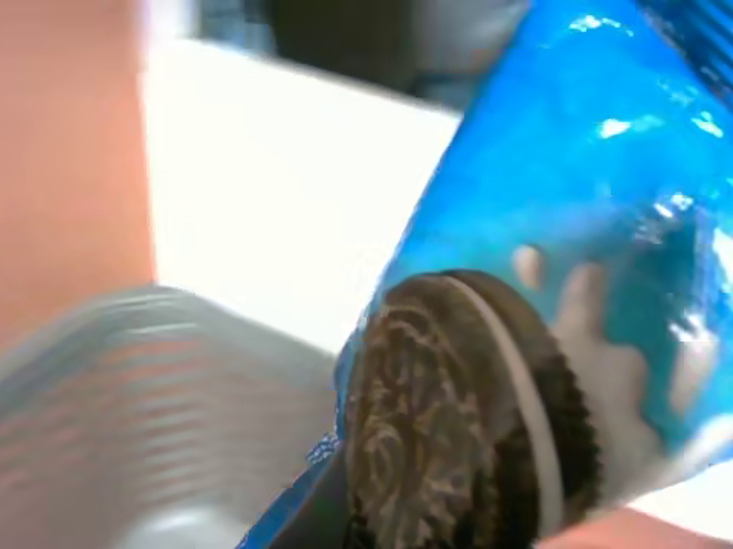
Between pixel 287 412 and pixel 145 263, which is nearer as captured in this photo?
pixel 287 412

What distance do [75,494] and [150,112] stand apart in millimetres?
384

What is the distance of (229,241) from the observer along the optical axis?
60.8 cm

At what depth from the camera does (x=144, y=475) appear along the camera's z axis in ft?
1.43

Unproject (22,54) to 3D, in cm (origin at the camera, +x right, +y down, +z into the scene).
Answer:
(-28.8, -18.5, 43.0)

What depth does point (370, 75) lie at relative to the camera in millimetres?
481

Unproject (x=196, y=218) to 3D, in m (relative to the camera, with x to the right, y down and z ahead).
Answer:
(-0.204, -0.067, 0.608)

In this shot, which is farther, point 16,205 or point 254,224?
point 254,224

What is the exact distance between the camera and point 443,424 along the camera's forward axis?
0.06m

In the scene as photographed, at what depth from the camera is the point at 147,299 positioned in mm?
378

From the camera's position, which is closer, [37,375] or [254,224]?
[37,375]

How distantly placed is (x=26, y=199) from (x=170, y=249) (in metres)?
0.19

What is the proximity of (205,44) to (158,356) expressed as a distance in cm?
31.0

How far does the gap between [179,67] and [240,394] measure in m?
0.34

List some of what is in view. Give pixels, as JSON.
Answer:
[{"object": "glossy blue cookie packet", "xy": [636, 260]}]

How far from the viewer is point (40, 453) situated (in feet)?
1.15

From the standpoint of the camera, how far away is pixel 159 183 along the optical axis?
1.951 ft

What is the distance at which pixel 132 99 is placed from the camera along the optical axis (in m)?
0.52
